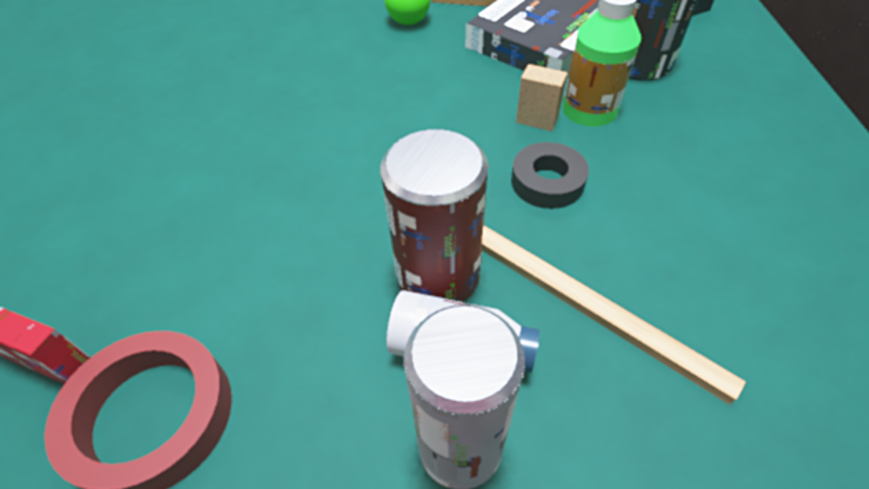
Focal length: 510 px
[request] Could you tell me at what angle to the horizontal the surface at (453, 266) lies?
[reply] 90°
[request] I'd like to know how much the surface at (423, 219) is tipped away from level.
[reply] 90°
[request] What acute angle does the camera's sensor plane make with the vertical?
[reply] 51°
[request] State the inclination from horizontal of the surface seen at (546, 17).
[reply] 0°
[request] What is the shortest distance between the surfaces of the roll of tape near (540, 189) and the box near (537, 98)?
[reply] 3.9 centimetres
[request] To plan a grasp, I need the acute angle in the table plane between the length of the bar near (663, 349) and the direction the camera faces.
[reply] 47°
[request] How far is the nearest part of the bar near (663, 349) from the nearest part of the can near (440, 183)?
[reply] 1.0 centimetres
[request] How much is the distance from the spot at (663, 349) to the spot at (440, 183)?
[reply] 19.7 centimetres
